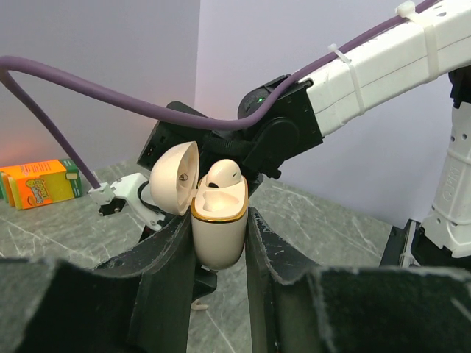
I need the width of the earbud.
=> 0.6 inches, roughly.
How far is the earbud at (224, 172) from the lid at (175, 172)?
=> About 1.1 inches, straight-line.
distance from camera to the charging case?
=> 4.6 inches from the camera.
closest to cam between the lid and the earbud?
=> The lid.
